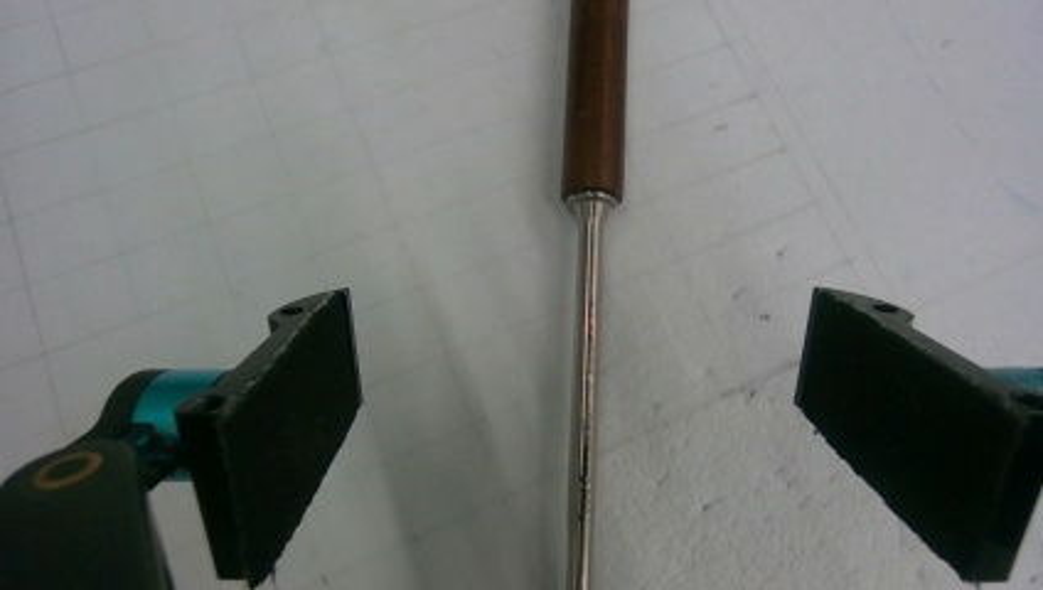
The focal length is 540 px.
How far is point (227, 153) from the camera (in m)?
0.151
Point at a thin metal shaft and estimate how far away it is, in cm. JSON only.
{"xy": [589, 202], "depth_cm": 14.2}
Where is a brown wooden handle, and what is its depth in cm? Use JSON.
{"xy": [596, 104], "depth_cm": 14.3}
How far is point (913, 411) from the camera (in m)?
0.071
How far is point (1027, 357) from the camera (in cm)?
15.3
